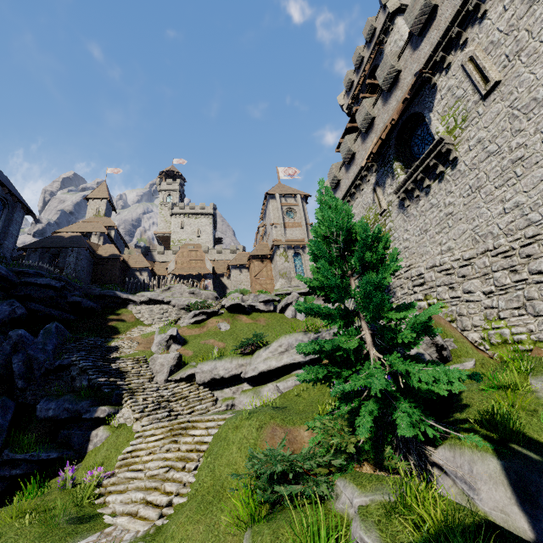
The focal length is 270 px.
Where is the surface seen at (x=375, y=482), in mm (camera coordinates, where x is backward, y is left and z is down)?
(-4828, -1848, 3749)

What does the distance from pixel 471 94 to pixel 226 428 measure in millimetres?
17064

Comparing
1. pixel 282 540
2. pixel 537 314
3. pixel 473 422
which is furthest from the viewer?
pixel 537 314

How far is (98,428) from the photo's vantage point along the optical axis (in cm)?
1202

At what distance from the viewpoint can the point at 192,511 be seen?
6125mm

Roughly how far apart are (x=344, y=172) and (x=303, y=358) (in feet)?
57.7

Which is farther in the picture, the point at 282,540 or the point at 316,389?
the point at 316,389

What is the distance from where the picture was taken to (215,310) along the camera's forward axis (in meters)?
24.2

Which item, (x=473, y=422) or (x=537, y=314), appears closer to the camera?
(x=473, y=422)

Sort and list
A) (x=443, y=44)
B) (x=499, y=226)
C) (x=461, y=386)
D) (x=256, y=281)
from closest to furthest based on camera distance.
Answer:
(x=461, y=386) → (x=499, y=226) → (x=443, y=44) → (x=256, y=281)

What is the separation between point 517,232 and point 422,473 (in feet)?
32.6

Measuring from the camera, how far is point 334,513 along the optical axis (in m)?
4.66

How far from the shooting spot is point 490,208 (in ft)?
38.2

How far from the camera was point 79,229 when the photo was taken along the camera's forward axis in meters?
40.5

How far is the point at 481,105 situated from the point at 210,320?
2188 cm

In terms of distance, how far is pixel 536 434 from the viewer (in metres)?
5.72

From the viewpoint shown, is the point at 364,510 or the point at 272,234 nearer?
the point at 364,510

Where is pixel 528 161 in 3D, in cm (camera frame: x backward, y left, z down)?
(-1022, -966, -414)

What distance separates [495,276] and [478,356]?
11.2 ft

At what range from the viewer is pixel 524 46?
10.2 metres

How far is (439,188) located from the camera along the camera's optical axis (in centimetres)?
1423

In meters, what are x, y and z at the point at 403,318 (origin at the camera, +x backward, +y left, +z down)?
(-7.59, -3.69, 1.32)

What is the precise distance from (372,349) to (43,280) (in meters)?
27.2
